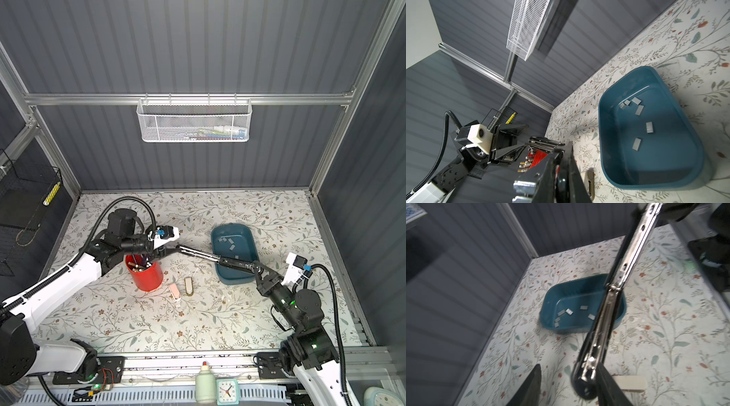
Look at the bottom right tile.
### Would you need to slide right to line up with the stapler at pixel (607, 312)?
Yep.

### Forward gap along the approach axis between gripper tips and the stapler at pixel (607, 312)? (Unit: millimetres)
About 74mm.

